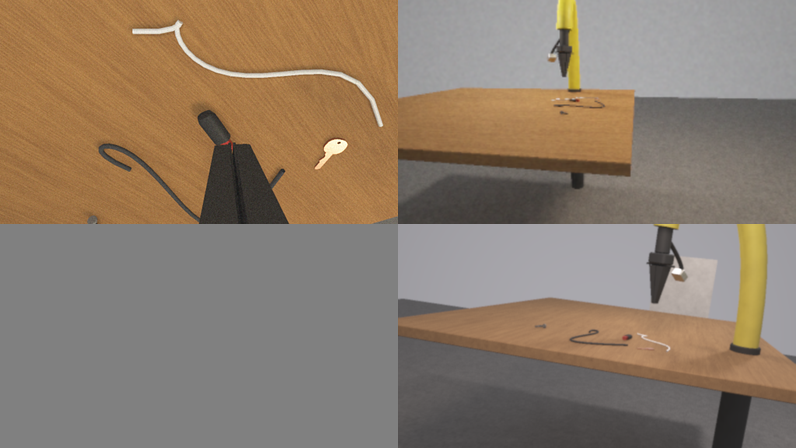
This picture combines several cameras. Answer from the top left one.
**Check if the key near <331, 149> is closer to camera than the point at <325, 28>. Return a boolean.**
False

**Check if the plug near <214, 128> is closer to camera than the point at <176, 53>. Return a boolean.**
False

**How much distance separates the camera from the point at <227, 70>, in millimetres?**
Approximately 228 mm

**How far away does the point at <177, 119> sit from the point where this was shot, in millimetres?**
Approximately 268 mm

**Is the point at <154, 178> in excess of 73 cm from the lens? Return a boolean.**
False

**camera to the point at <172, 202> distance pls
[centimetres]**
Approximately 36.8 cm

